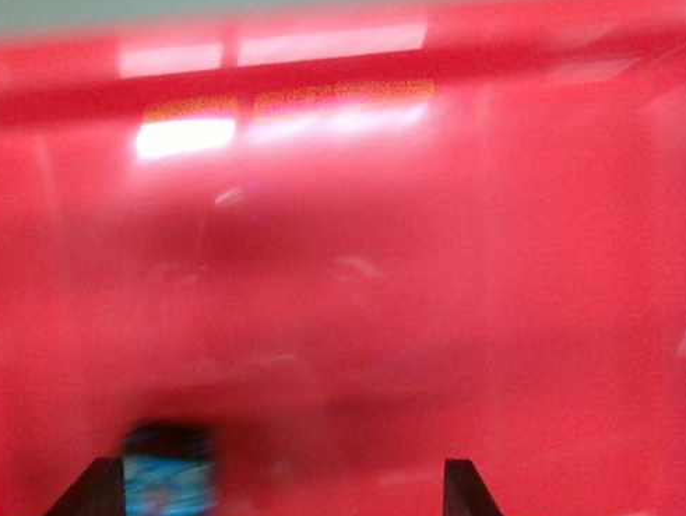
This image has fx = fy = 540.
(1) Find the distance between the blurred button located at <165, 498> and the camera. Give it in inches. A rough figure will do. Leave out the unit.
Solution: 7
(2) Find the depth of the tray floor located at <428, 276>. Give it in inches. A rough figure will do. Leave out the unit.
Solution: 9
(3) What distance separates the tray floor located at <428, 276> from the blurred button located at <165, 498>? Give it in inches. A rough figure will do. Leave out the unit.
Solution: 5
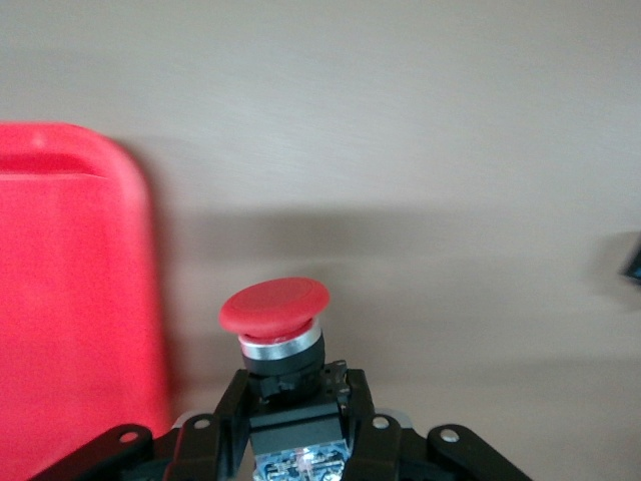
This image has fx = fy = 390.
(4) Find the distance between the spot at <492, 90> and the camera. Give it in inches. A rough figure will do. Leave out the unit.
Solution: 9
(5) Find the depth of the spot at <223, 400>. Give it in inches. A rough figure will do. Leave out the unit.
Solution: 5
(6) What distance separates the spot at <492, 90> from the red-capped button located at <275, 306>? Give it in inches. A rough figure will do. Leave out the unit.
Solution: 7
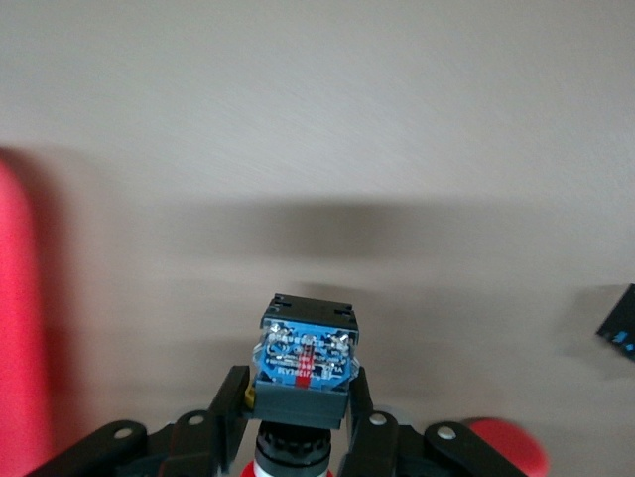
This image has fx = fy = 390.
(7) Find the distance between the red button located at <303, 362> and the camera. Give it in inches. A rough figure will do. Leave out the unit.
Solution: 5
(8) Find the depth of the spot at <266, 222>. Give it in inches. A rough figure will do. Leave out the unit.
Solution: 8
(9) What distance separates the red button located at <303, 362> from the spot at <266, 222>? Give it in inches. A rough figure will do. Leave out the unit.
Solution: 3
